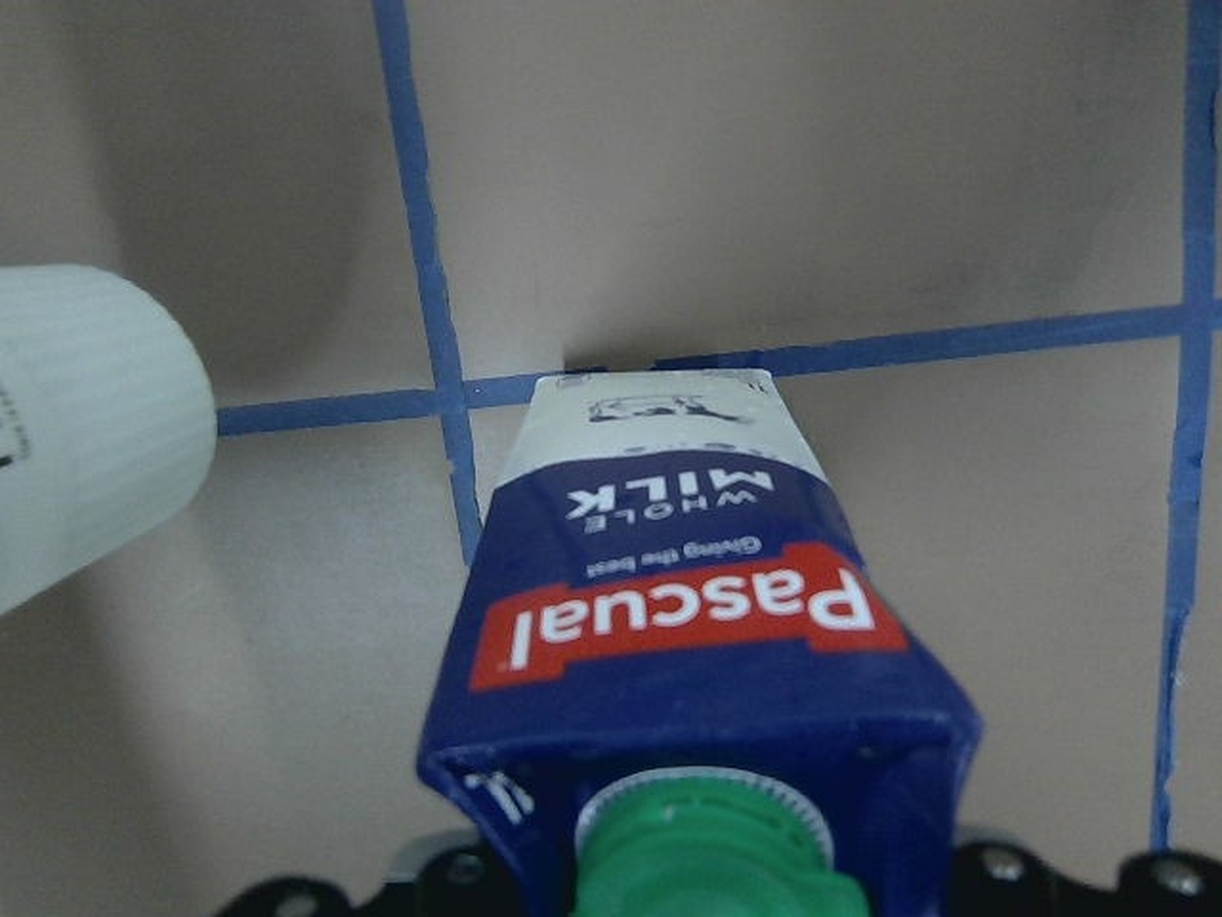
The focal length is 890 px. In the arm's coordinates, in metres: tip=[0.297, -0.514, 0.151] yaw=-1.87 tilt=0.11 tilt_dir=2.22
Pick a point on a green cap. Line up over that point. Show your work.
Green cap: pixel (676, 841)
Spot straight below the gripper: (677, 532)
Offset right in the image ≈ -0.001 m
Offset up in the image ≈ 0.023 m (measured in the arm's xy plane; from this camera angle, the point appears below the landing spot)
Image right, in the arm's axes = (cos(yaw), sin(yaw)) = (cos(-1.87), sin(-1.87)) = (-0.295, -0.956)
Image up, in the arm's axes = (-sin(yaw), cos(yaw)) = (0.956, -0.295)
Move = offset right · image right + offset up · image up = -0.001 · (-0.295, -0.956) + 0.023 · (0.956, -0.295) = (0.022, -0.006) m
New position = tip + move = (0.297, -0.514) + (0.022, -0.006) = (0.319, -0.520) m
Distance to move = √(0.022² + (-0.006)²) = 0.023 m
Lined up already (within 0.02 m)? 0.023 ≥ 0.02, so no
